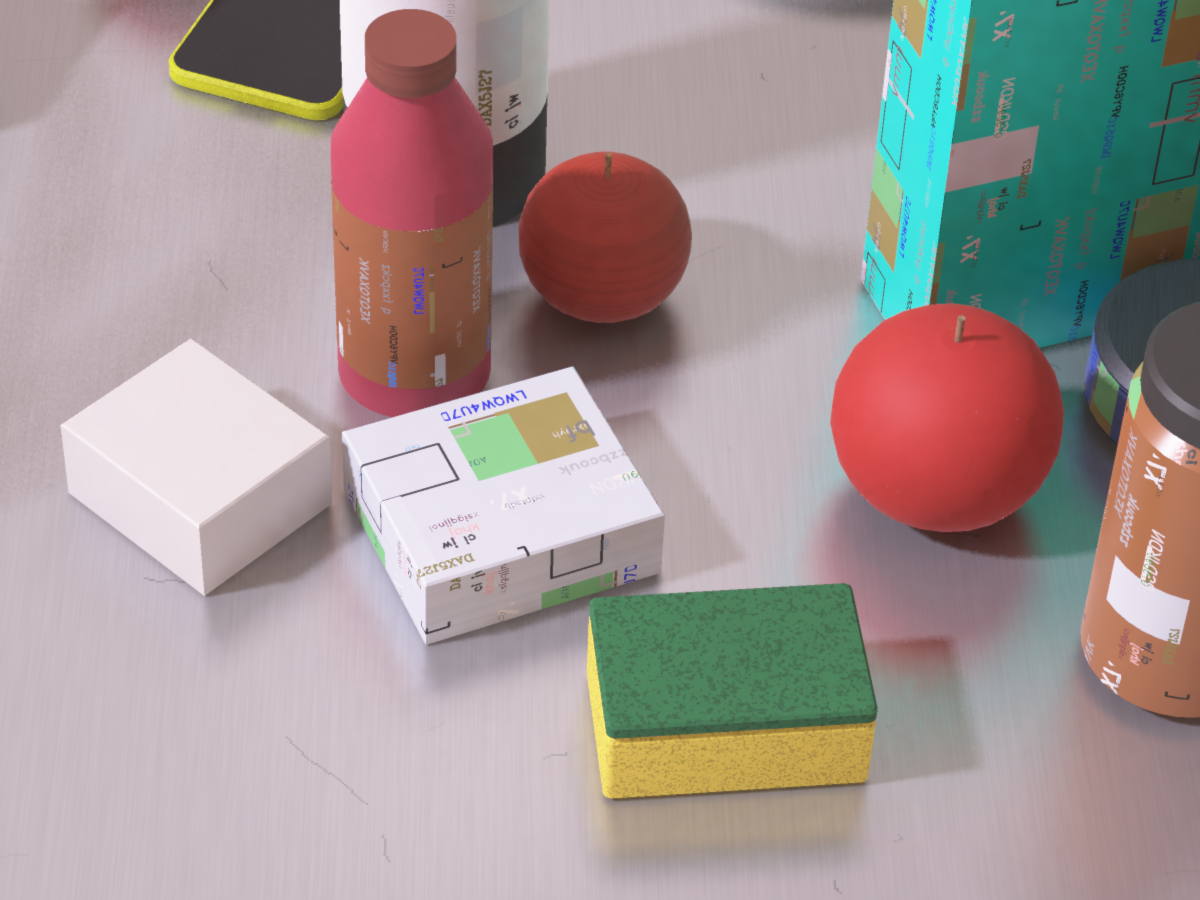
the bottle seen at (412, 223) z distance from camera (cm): 110
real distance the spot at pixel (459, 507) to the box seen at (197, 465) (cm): 9
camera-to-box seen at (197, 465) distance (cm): 110
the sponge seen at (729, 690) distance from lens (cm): 104
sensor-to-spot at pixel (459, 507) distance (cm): 110
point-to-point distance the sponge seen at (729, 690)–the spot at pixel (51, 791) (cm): 22
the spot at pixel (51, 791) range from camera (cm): 105
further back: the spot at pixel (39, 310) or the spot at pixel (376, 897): spot at pixel (39, 310)
